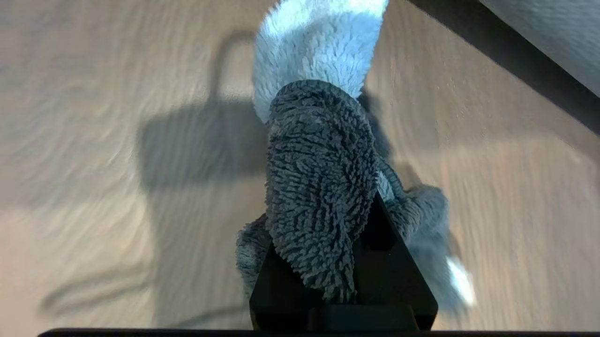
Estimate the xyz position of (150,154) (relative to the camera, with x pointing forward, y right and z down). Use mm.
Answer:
(201, -100, -13)

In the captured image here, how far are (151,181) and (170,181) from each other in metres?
0.013

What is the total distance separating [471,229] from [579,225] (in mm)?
87

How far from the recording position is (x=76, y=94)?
7.53 inches

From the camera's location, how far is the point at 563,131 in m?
0.217

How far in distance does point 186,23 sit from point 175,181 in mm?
102

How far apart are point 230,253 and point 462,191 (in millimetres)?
174

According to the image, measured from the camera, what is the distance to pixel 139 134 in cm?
19.9

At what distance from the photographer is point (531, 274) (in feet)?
0.777

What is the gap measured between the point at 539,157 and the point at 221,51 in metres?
0.235

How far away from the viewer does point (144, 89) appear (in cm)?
19.4

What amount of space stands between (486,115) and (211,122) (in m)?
0.190

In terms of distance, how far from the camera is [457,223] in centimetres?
22.5

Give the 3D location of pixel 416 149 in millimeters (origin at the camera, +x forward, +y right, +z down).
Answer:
(214, 80, -17)

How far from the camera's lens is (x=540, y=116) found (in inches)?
8.45

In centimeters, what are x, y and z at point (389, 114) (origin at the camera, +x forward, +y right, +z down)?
(20.9, 6.0, -4.0)

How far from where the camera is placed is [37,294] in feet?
0.694

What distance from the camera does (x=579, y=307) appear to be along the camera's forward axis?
24.5 centimetres
